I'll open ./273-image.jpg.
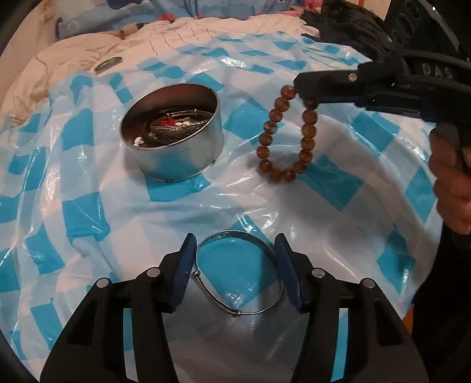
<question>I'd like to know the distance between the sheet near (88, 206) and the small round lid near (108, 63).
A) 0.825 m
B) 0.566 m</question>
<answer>B</answer>
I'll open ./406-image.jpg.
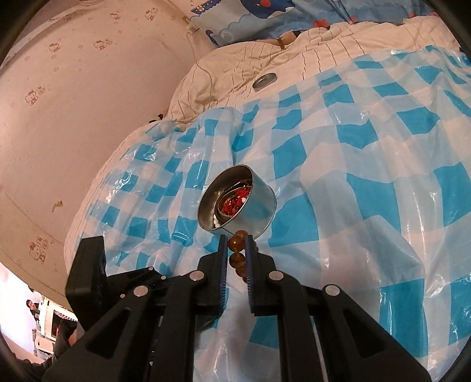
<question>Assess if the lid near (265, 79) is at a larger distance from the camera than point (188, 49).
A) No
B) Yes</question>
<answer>A</answer>
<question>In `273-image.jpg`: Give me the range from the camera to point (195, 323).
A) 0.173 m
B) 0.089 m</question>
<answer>B</answer>
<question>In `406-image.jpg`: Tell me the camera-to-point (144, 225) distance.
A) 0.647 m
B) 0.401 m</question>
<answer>B</answer>
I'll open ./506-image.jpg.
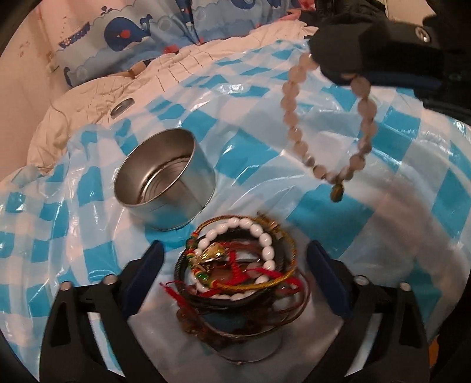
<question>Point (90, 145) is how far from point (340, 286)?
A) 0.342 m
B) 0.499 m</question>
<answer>A</answer>
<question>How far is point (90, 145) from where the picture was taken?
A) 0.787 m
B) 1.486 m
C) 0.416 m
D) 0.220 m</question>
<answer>D</answer>
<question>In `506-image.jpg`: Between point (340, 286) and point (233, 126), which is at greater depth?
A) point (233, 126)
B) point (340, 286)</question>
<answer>A</answer>
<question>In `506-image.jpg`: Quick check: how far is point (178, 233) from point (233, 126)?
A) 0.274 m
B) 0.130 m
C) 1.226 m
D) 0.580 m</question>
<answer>B</answer>
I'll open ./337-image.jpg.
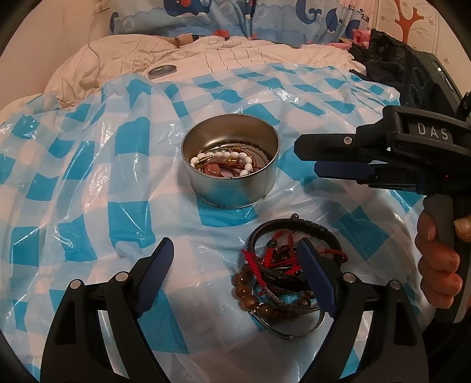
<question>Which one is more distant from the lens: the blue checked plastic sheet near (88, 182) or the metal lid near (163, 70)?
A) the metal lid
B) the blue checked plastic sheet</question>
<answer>A</answer>
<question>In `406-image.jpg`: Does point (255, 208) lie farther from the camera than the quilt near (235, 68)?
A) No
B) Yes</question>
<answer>A</answer>
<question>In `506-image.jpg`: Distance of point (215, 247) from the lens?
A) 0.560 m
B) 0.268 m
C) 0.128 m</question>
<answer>C</answer>
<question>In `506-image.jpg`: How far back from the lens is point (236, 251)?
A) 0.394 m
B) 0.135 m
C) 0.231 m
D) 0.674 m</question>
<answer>B</answer>
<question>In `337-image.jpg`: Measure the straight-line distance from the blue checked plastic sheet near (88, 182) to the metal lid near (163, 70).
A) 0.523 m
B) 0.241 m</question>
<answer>A</answer>
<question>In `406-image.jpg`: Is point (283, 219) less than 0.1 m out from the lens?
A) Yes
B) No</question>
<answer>B</answer>
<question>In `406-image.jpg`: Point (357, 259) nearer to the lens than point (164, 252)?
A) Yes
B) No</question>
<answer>A</answer>
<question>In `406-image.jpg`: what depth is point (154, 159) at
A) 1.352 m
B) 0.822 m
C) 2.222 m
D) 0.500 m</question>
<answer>D</answer>
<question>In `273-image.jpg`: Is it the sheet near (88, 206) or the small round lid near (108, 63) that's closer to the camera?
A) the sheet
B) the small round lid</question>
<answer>A</answer>
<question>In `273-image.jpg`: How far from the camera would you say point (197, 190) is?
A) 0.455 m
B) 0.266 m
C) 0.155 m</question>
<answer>C</answer>
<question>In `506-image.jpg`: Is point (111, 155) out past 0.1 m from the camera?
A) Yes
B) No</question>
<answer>A</answer>
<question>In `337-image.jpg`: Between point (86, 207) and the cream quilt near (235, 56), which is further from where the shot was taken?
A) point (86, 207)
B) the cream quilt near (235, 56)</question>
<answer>B</answer>
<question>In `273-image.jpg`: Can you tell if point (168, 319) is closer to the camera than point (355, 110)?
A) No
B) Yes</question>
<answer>B</answer>
